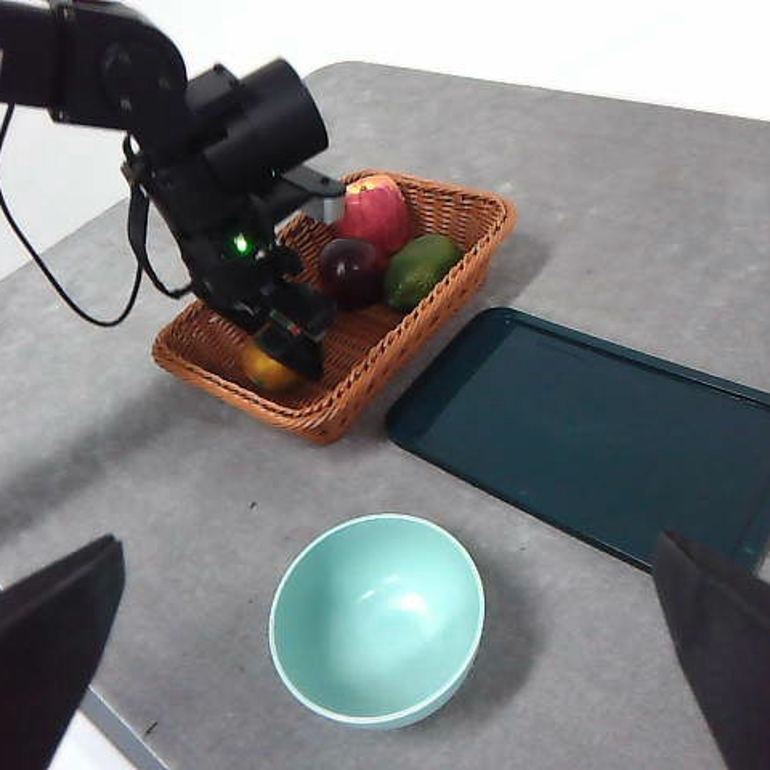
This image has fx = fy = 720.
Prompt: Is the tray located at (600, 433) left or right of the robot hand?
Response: right

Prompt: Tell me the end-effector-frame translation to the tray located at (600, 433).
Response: 14.9 centimetres right, 14.5 centimetres down, 35.6 centimetres forward

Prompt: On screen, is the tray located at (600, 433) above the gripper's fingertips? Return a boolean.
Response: True

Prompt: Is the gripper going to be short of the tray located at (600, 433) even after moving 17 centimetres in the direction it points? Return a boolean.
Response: True

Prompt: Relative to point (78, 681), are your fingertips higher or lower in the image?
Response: Higher

